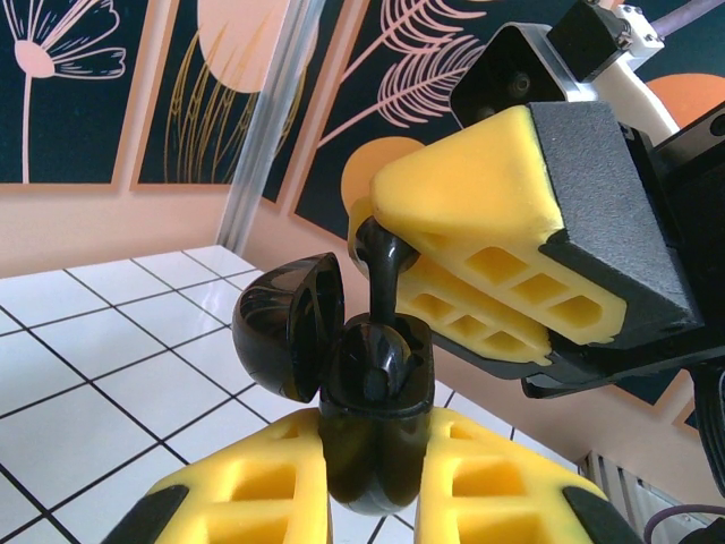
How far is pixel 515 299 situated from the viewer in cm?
10.4

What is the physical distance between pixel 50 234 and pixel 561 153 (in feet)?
2.07

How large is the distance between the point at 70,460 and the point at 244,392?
0.18m

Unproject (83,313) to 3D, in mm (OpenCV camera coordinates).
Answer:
(-322, 45, 517)

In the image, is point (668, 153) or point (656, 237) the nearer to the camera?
point (656, 237)

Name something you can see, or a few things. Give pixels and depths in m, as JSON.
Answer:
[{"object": "black charging case", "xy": [372, 436], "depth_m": 0.076}, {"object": "black earbud", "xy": [382, 272], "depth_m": 0.094}]

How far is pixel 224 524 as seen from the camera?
0.189ft

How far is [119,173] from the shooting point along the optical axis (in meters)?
0.60

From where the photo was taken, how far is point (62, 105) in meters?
0.50

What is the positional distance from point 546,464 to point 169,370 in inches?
19.20

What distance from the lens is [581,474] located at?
25.04 inches

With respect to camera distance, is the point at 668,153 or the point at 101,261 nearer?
the point at 668,153

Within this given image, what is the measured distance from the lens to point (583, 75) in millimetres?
152

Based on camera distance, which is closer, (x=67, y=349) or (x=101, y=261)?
(x=67, y=349)

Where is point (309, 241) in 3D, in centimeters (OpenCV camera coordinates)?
(-9.3, -6.0, 83.0)

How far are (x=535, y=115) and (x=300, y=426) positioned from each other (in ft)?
0.27

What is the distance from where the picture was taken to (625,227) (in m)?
0.09

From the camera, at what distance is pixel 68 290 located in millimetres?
542
